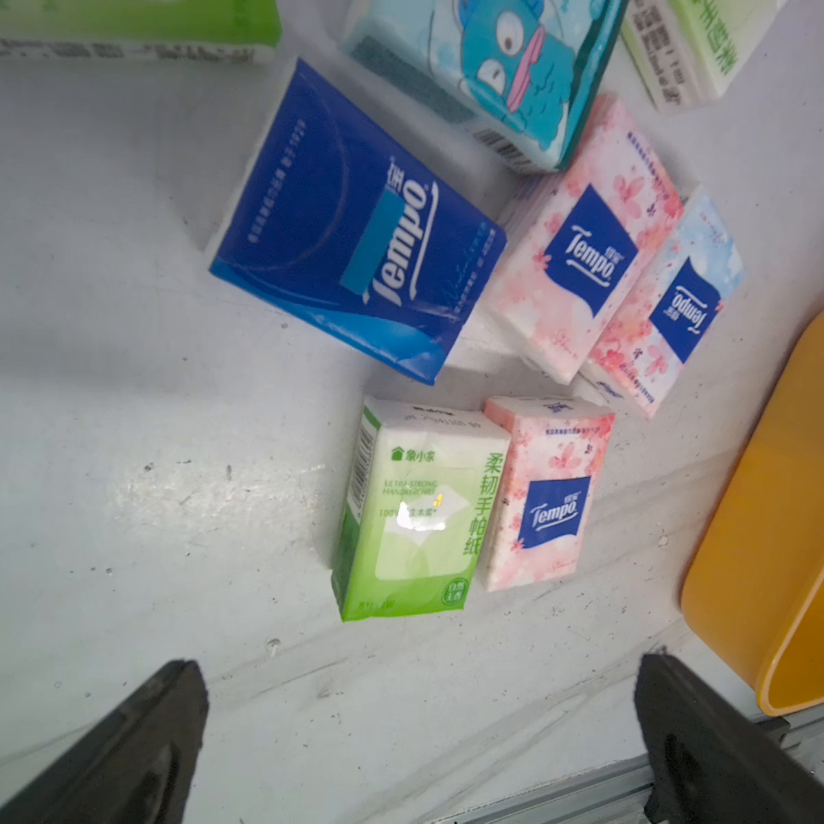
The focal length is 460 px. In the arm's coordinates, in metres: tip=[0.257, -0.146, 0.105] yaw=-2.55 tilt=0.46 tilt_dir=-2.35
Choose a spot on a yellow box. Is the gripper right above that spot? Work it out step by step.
Yellow box: pixel (817, 553)
Going straight down, the gripper lands at: (294, 473)
Offset right in the image ≈ 0.231 m
Offset up in the image ≈ -0.064 m
Image right, in the arm's axes = (cos(yaw), sin(yaw)) = (cos(-2.55), sin(-2.55)) = (-0.830, -0.558)
Image up, in the arm's axes = (-sin(yaw), cos(yaw)) = (0.558, -0.830)
Move = offset right × image right + offset up × image up = 0.231 × (-0.830, -0.558) + (-0.064) × (0.558, -0.830) = (-0.227, -0.076) m
New position = tip + move = (0.257, -0.146) + (-0.227, -0.076) = (0.030, -0.222) m
Length of the move = √((-0.227)² + (-0.076)²) = 0.239 m
Lined up (within 0.02 m)? 0.239 ≥ 0.02, so no
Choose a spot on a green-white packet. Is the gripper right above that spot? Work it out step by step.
Green-white packet: pixel (428, 461)
Going straight down, the gripper lands at: (294, 473)
Offset right in the image ≈ 0.038 m
Offset up in the image ≈ 0.010 m
Image right, in the arm's axes = (cos(yaw), sin(yaw)) = (cos(-2.55), sin(-2.55)) = (-0.830, -0.558)
Image up, in the arm's axes = (-sin(yaw), cos(yaw)) = (0.558, -0.830)
Move = offset right × image right + offset up × image up = 0.038 × (-0.830, -0.558) + 0.010 × (0.558, -0.830) = (-0.026, -0.030) m
New position = tip + move = (0.257, -0.146) + (-0.026, -0.030) = (0.231, -0.176) m
Length of the move = √((-0.026)² + (-0.030)²) = 0.040 m
Lined up (within 0.02 m)? 0.040 ≥ 0.02, so no
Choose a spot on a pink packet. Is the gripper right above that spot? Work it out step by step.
Pink packet: pixel (588, 221)
Going straight down, the gripper lands at: (294, 473)
Offset right in the image ≈ 0.093 m
Offset up in the image ≈ 0.079 m
Image right, in the arm's axes = (cos(yaw), sin(yaw)) = (cos(-2.55), sin(-2.55)) = (-0.830, -0.558)
Image up, in the arm's axes = (-sin(yaw), cos(yaw)) = (0.558, -0.830)
Move = offset right × image right + offset up × image up = 0.093 × (-0.830, -0.558) + 0.079 × (0.558, -0.830) = (-0.033, -0.117) m
New position = tip + move = (0.257, -0.146) + (-0.033, -0.117) = (0.224, -0.263) m
Length of the move = √((-0.033)² + (-0.117)²) = 0.122 m
Lined up (within 0.02 m)? 0.122 ≥ 0.02, so no
